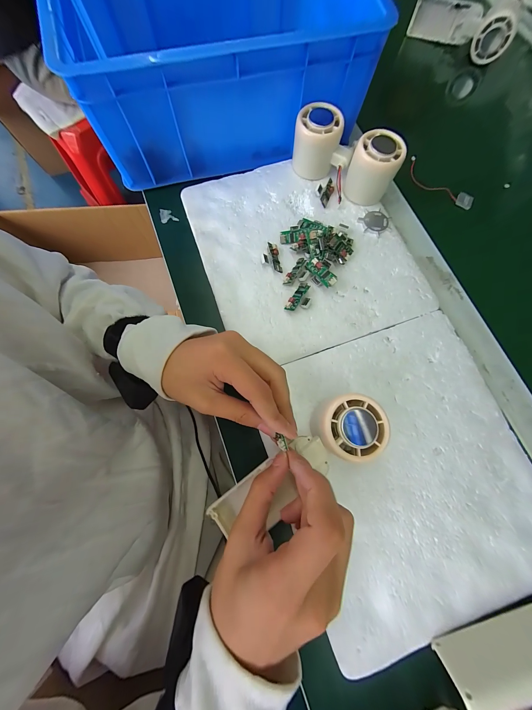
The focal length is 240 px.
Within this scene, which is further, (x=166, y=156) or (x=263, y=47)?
(x=166, y=156)

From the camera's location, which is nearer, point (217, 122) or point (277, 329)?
point (277, 329)

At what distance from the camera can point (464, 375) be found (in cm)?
26.1

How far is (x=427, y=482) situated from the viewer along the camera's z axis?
0.773ft

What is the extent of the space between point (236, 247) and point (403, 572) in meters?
0.379

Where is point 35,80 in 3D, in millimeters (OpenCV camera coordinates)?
(-622, -740, 644)

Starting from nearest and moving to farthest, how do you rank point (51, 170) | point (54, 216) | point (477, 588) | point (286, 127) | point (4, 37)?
point (477, 588) → point (286, 127) → point (4, 37) → point (54, 216) → point (51, 170)

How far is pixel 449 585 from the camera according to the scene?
21.6cm

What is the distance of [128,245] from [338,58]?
89.0 centimetres

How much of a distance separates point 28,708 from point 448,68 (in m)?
1.013

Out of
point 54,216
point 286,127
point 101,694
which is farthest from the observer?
point 54,216

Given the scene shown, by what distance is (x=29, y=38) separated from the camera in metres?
0.576

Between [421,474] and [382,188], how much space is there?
0.330 m

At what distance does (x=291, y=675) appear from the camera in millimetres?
146

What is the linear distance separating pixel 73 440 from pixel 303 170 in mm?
411

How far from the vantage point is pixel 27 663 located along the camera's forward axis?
0.446 ft

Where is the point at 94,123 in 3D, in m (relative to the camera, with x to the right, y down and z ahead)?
(-0.182, -0.246, 0.254)

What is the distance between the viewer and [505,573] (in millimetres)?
217

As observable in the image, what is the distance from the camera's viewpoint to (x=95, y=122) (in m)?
0.253

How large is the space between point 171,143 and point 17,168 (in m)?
1.623

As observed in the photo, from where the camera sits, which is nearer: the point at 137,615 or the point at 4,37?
the point at 137,615

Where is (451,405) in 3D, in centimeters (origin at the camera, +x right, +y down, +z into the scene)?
(19.7, 5.4, 25.4)

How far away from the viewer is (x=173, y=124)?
275 millimetres
